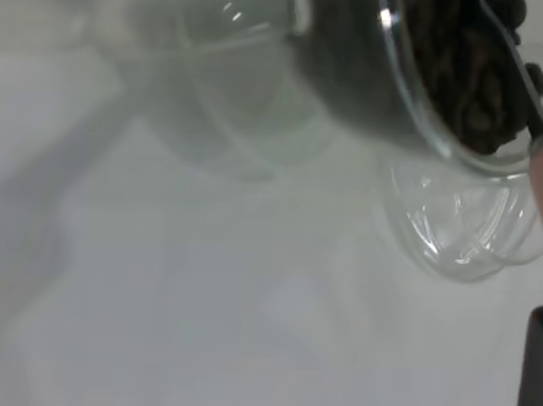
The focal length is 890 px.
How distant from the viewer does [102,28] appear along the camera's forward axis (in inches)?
8.81

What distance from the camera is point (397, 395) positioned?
313 mm

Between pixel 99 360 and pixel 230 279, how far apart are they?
0.046 meters

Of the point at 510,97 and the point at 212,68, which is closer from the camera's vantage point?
the point at 510,97

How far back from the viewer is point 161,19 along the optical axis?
0.234m

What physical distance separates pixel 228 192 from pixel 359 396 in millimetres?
91

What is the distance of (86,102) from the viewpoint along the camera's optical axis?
222mm

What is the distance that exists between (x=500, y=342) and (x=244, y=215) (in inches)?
5.72

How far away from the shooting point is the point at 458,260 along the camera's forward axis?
0.331 metres

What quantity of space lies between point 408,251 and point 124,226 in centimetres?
11.8

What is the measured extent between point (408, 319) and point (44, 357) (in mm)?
140

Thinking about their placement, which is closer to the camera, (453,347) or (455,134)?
(455,134)

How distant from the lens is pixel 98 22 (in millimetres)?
223

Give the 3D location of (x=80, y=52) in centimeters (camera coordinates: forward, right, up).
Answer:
(22.0, -4.7, 3.7)

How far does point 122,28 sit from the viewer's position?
22.8cm

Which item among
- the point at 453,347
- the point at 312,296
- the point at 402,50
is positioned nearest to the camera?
the point at 402,50

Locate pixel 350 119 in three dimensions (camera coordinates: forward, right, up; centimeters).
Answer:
(21.2, 1.9, 2.0)

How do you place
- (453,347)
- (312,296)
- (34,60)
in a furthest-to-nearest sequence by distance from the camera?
(453,347)
(312,296)
(34,60)

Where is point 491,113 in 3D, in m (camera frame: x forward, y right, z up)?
(0.193, 0.048, 0.020)

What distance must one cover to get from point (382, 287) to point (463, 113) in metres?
0.124

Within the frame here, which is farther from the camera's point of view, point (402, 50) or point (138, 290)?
point (138, 290)

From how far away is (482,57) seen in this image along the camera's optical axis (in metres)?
0.192

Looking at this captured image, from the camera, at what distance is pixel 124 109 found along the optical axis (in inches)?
9.06
